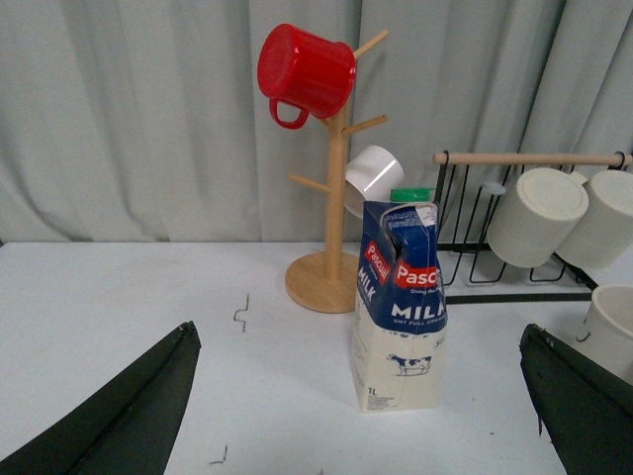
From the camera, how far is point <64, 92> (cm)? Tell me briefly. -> In camera coordinates, point <64, 92> has a depth of 46.5 cm.
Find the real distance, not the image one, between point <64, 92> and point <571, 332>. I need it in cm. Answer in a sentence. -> A string stretched from point <64, 92> to point <571, 332> would measure 66.4 cm.
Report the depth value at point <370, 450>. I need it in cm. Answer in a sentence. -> The estimated depth of point <370, 450> from the camera is 33.6 cm.
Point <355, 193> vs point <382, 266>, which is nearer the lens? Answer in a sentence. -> When point <355, 193> and point <382, 266> are compared by distance to the camera, the closer is point <382, 266>.
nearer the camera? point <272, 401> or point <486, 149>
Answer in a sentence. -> Looking at point <272, 401> and point <486, 149>, the camera sits closer to point <272, 401>.
